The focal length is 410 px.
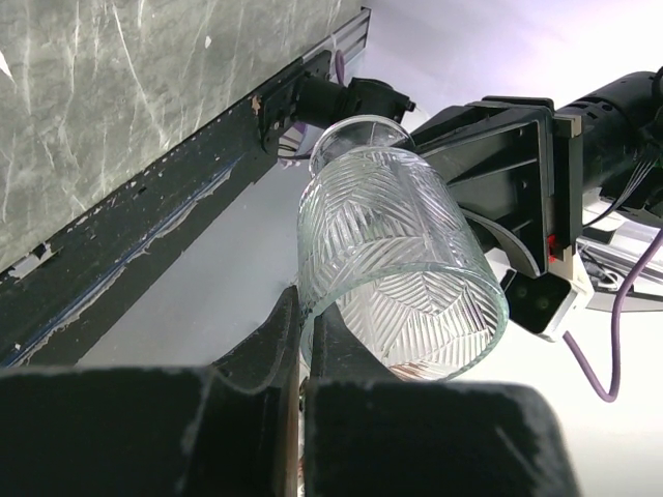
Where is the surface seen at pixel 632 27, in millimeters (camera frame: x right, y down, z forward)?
(444, -329, 590)

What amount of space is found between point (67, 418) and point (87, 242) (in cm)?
31.8

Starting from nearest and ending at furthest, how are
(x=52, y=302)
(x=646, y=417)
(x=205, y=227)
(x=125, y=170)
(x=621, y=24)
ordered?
(x=52, y=302)
(x=125, y=170)
(x=205, y=227)
(x=621, y=24)
(x=646, y=417)

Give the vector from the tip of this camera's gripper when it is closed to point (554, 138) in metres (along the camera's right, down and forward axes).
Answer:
(0.120, -0.075, 0.056)

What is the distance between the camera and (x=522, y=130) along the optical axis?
19.6 cm

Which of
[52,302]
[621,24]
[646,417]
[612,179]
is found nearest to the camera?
[612,179]

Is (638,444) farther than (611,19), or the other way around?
(638,444)

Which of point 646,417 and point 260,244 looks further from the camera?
point 646,417

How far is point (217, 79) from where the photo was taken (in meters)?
0.382

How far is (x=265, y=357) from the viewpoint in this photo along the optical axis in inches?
3.38

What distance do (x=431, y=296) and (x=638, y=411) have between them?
105.8 centimetres

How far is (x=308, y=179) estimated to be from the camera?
748 millimetres

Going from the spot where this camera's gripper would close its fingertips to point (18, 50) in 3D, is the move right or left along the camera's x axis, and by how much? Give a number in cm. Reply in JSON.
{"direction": "left", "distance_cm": 15.9}

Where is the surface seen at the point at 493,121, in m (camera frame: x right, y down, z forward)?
(0.081, -0.064, 0.200)

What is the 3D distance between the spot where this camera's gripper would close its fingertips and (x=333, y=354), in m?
0.063

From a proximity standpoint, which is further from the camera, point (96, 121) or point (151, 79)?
point (151, 79)

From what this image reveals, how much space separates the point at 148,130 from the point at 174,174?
56mm

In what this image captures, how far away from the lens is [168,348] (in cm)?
48.4

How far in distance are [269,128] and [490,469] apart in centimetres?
50.9

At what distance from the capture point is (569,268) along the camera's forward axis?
0.825ft

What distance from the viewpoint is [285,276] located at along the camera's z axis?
2.797 feet

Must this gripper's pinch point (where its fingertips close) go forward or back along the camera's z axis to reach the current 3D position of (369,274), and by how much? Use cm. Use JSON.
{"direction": "back", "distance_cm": 4.0}

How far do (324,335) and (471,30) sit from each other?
0.733 metres

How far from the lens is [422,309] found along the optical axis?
148 mm

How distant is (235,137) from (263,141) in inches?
2.28

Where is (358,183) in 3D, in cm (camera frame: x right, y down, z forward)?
(1.0, -2.3, 13.8)

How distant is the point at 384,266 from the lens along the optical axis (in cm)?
10.9
